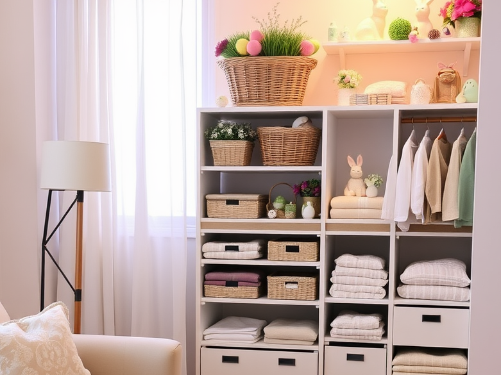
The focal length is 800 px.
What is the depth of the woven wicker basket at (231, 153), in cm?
390.4
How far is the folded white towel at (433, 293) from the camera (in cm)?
368.9
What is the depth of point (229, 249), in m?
3.92
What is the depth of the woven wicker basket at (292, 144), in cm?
385.4
